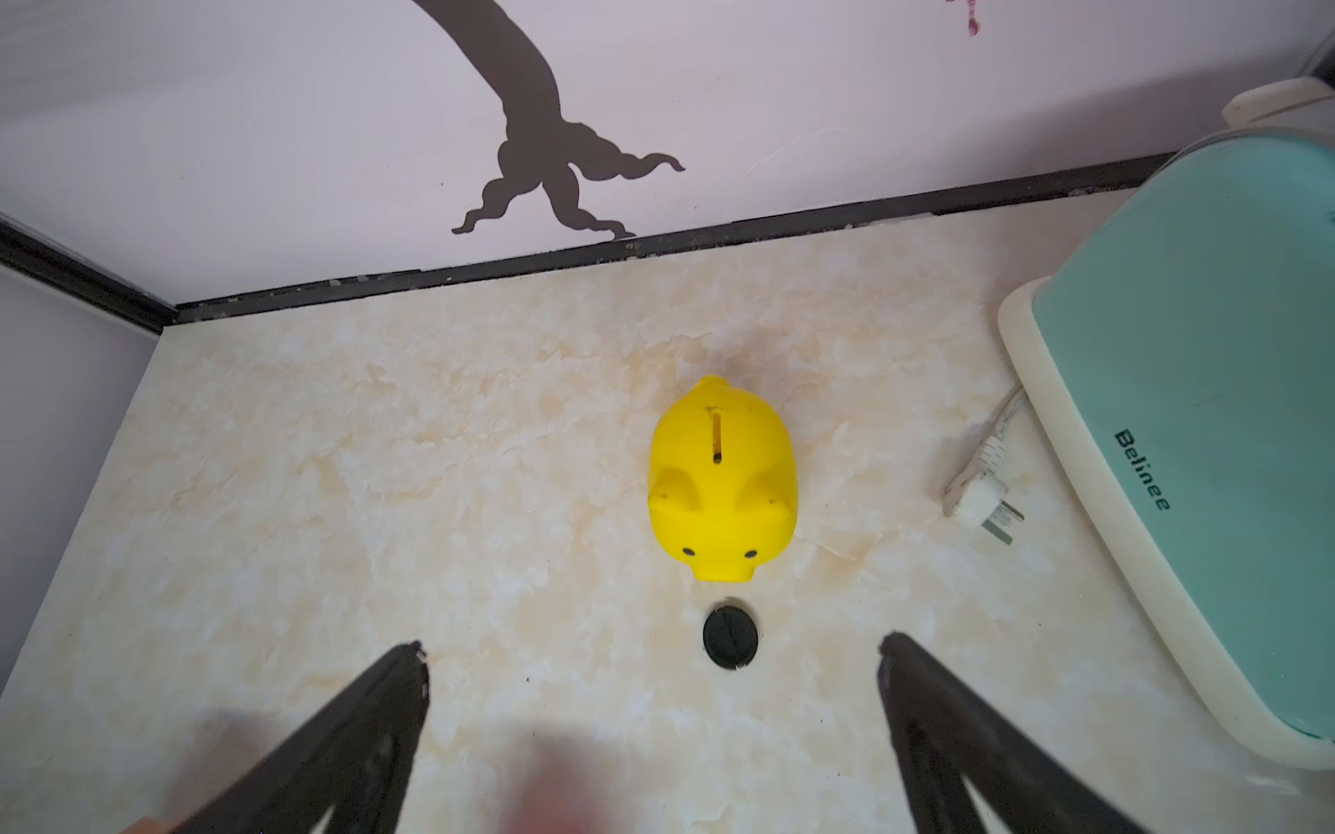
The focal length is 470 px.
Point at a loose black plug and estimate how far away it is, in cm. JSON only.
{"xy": [731, 634], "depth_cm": 32.4}
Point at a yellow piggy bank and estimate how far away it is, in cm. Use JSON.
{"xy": [722, 477], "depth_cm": 26.8}
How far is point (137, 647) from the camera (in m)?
0.431
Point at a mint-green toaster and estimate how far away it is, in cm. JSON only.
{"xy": [1191, 432], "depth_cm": 23.2}
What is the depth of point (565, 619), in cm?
35.8
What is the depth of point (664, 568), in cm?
35.5
